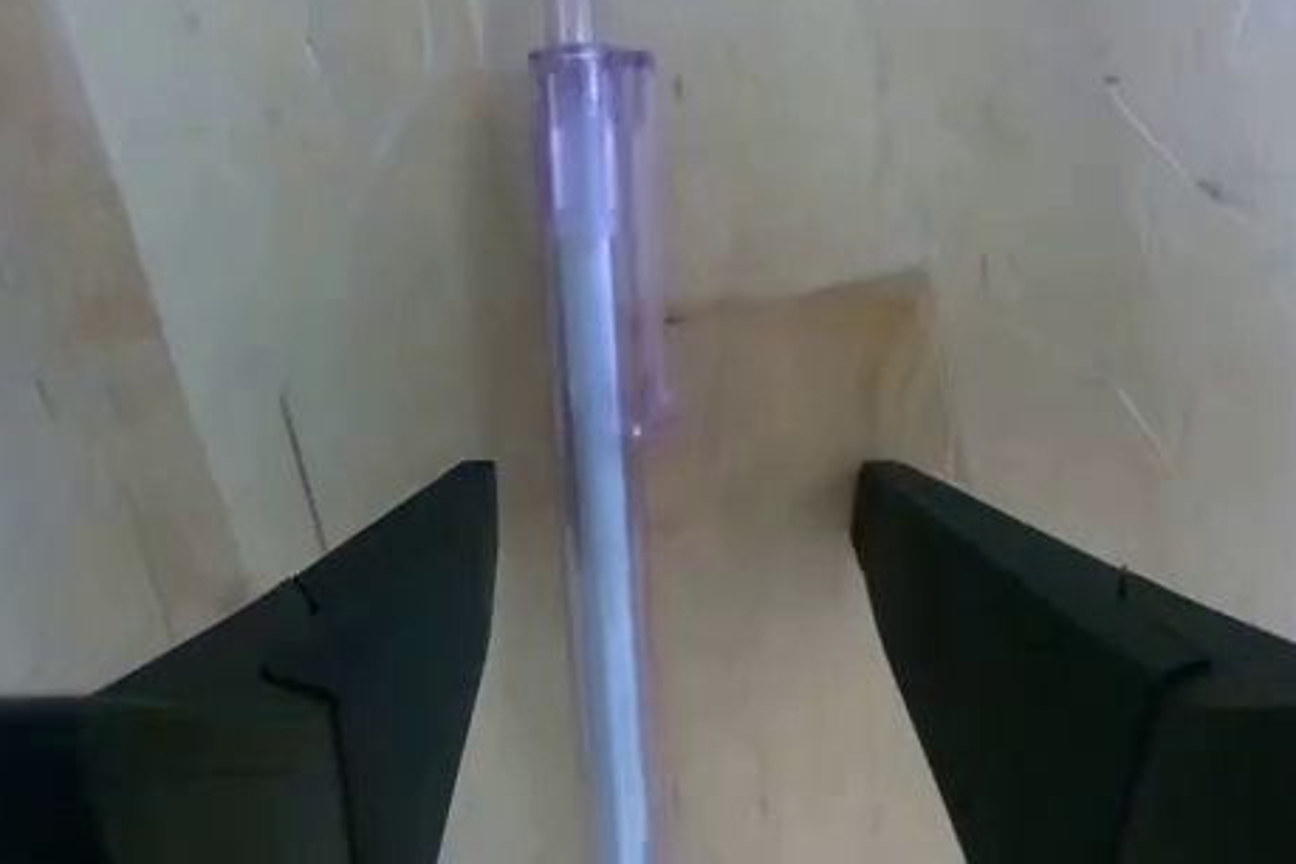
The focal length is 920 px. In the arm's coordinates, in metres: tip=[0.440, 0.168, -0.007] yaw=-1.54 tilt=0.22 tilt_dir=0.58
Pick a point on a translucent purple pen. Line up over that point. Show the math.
Translucent purple pen: pixel (597, 120)
Where the gripper would land: (701, 509)
Error right in the picture ≈ -0.013 m
Error up in the picture ≈ 0.045 m
Picture right, in the arm's axes = (cos(yaw), sin(yaw)) = (cos(-1.54), sin(-1.54)) = (0.031, -1.000)
Picture up, in the arm's axes = (-sin(yaw), cos(yaw)) = (1.000, 0.031)
Move = error right · picture right + error up · picture up = -0.013 · (0.031, -1.000) + 0.045 · (1.000, 0.031) = (0.045, 0.014) m
Target = tip + move = (0.440, 0.168) + (0.045, 0.014) = (0.485, 0.182) m
Length of the move = √(0.045² + 0.014²) = 0.047 m
Lined up to begin with (within 0.02 m)? 0.047 ≥ 0.02, so no
